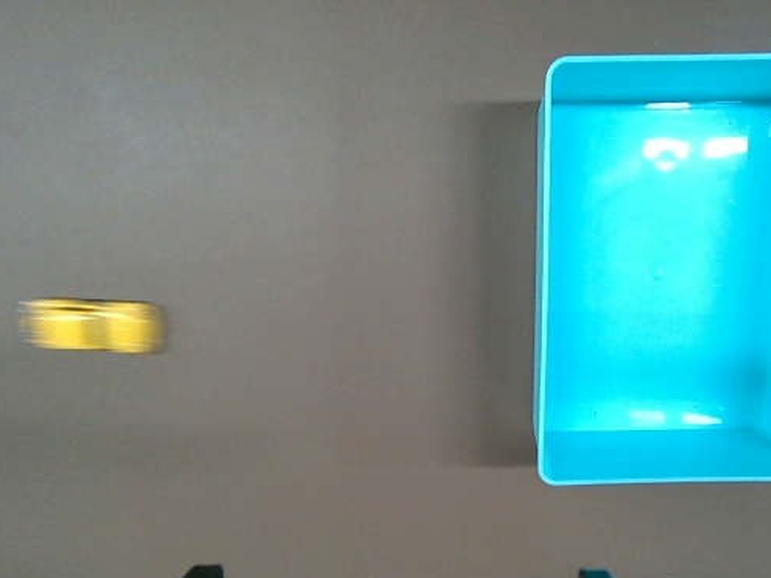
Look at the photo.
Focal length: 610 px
2 centimeters of clearance, enough for the car at (x=92, y=324)? Yes or no? -> no
